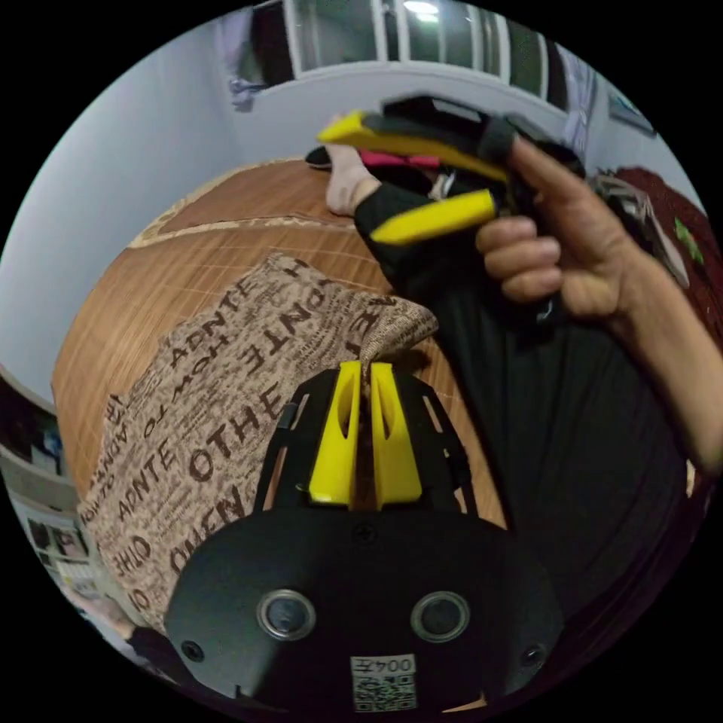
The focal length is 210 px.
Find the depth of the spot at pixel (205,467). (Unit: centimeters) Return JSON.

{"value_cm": 20.6}

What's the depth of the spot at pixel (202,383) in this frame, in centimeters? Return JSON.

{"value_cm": 26.8}

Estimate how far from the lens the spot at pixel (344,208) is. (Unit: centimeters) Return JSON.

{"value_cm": 44.4}

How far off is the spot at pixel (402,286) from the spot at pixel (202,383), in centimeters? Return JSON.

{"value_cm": 34.0}

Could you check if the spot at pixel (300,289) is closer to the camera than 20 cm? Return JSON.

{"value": false}

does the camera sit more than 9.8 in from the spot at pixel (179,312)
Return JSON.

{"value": true}

